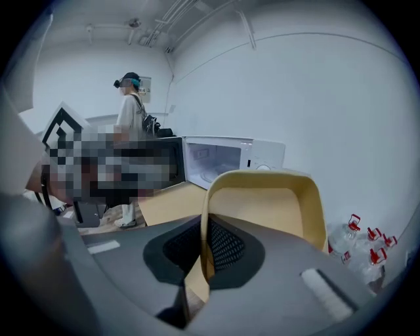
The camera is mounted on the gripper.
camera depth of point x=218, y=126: 127.0 cm
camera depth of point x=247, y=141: 27.6 cm
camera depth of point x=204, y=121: 141.9 cm
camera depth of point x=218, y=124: 126.6 cm
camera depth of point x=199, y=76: 123.2 cm
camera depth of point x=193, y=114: 153.7 cm
